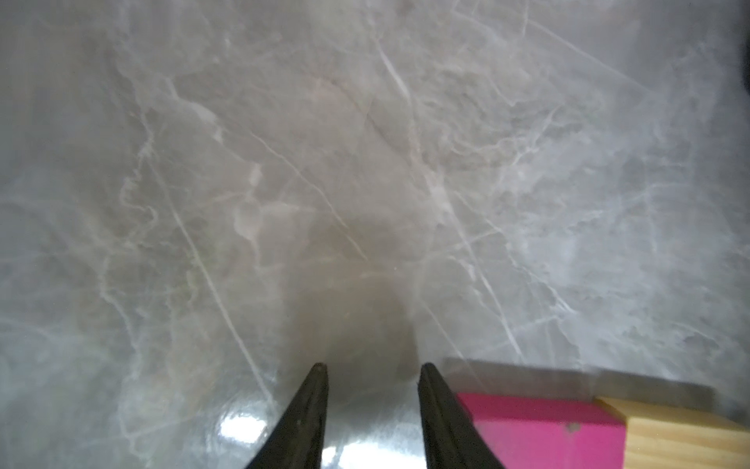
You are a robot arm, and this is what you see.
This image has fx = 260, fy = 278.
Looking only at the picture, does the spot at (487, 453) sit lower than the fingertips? yes
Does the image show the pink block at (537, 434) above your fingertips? no
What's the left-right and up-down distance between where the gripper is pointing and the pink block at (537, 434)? 2.3 inches right and 0.5 inches down
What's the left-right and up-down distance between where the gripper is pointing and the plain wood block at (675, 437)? 4.5 inches right and 0.8 inches down
